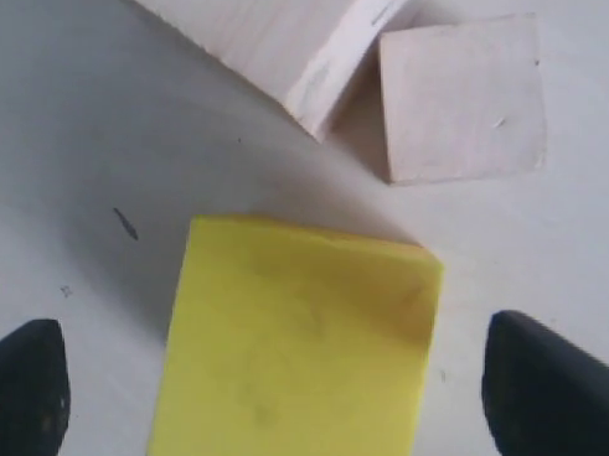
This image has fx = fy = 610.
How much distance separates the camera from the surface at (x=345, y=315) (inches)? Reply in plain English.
It's roughly 5.6 inches from the lens.
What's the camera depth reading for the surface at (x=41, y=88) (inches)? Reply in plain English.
Depth: 8.4 inches.
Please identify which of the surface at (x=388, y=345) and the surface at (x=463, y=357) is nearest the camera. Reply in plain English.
It looks like the surface at (x=388, y=345) is nearer.
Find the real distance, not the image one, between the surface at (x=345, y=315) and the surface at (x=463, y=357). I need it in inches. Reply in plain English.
Around 2.8 inches.
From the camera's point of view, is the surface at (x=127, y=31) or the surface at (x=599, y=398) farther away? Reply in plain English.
The surface at (x=127, y=31).
